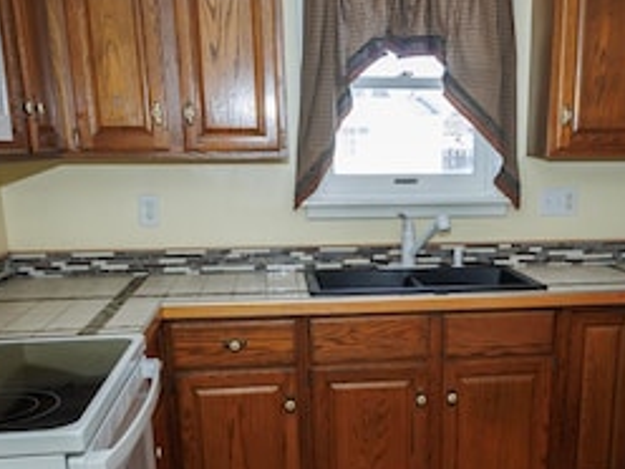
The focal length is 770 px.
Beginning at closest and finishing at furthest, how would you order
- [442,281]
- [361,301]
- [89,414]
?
[89,414] < [361,301] < [442,281]

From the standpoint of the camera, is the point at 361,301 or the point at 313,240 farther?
the point at 313,240

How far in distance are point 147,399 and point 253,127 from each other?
3.99ft

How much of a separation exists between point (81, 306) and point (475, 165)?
1.57 metres

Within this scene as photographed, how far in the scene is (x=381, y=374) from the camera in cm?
259

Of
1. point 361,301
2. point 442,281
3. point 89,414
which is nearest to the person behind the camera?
point 89,414

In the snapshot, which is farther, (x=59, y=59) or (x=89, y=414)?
(x=59, y=59)

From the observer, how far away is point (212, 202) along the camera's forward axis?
305cm

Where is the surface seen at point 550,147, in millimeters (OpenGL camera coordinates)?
(868, 306, -2804)

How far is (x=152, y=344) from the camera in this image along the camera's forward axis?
2.38 m

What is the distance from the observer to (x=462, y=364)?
8.51 ft

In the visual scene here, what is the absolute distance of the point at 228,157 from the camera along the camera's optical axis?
2.79 m

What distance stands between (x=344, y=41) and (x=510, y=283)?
3.46 feet

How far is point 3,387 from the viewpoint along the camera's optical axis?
167 centimetres

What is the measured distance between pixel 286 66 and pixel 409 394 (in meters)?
1.27

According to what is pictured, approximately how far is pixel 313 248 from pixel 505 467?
111 cm

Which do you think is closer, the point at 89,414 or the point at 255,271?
the point at 89,414

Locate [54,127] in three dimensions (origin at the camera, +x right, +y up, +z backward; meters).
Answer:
(-0.80, 0.31, -2.68)

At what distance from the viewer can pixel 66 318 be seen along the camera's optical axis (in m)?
2.32

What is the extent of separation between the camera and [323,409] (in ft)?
8.51

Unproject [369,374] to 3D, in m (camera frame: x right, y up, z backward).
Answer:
(0.20, -0.48, -2.59)

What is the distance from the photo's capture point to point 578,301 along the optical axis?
8.48 feet

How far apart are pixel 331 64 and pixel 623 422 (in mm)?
1656
